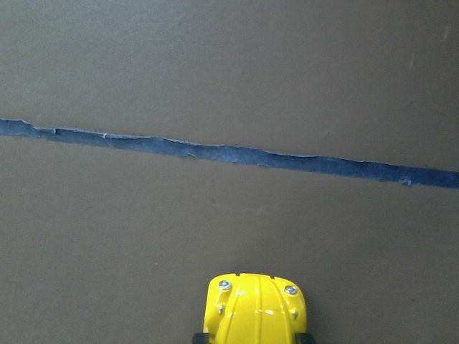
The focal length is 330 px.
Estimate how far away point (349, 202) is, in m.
0.189
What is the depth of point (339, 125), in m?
0.195
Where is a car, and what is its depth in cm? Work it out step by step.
Location: (252, 308)
Opposite edges: (205, 308), (305, 308)
Span in the image = 305 − 205 = 100 px
True span ≈ 4.7 cm
Depth = focal length × true span / span in the image = 330 × 4.7 / 100 = 15.5 cm
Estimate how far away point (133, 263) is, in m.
0.175
